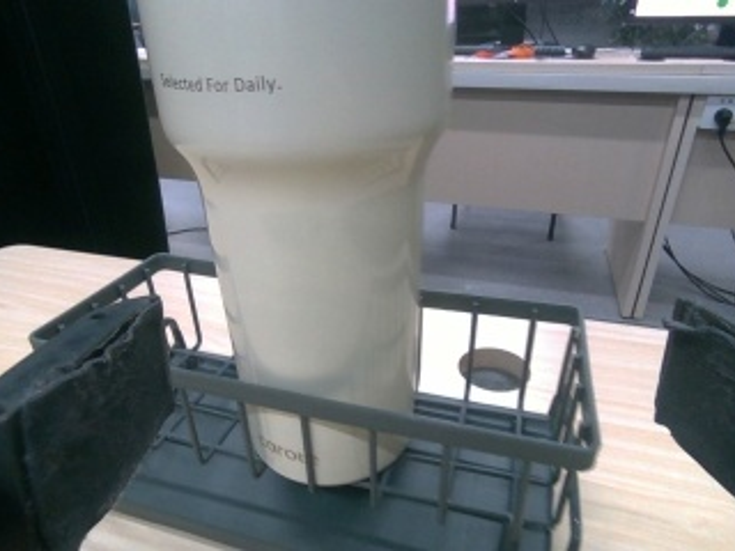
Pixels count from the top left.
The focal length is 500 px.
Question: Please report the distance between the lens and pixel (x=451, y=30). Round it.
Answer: 15 centimetres

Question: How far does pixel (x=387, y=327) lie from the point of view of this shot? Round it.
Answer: 18 centimetres

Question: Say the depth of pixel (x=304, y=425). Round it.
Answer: 19 centimetres

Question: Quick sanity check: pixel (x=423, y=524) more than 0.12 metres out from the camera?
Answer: Yes

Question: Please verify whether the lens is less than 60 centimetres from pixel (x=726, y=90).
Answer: No

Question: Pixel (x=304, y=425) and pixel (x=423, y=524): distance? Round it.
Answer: 8 centimetres

